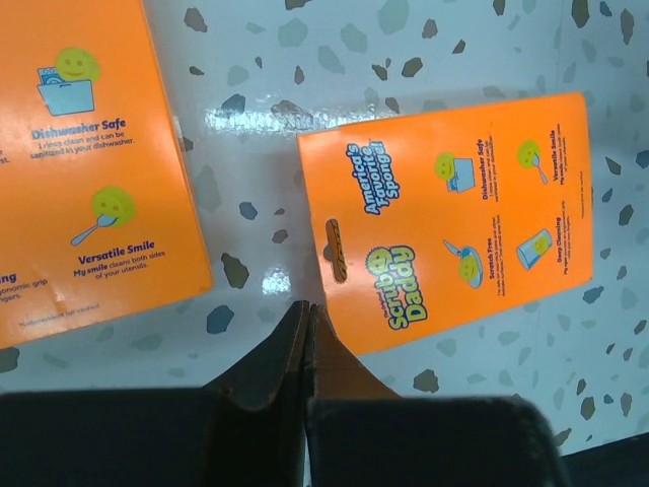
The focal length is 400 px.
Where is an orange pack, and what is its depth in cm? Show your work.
Position in the image: (451, 217)
Edge pixels: (440, 112), (473, 320)
Size in the image = sqrt((473 - 440)^2 + (320 - 112)^2) = 211 px
Actual size: about 10.0 cm
Depth = focal length * actual size / size in the image = 400 * 10.0 / 211 = 19.0 cm
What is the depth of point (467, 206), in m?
0.183
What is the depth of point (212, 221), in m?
0.190
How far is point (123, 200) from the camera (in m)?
0.137
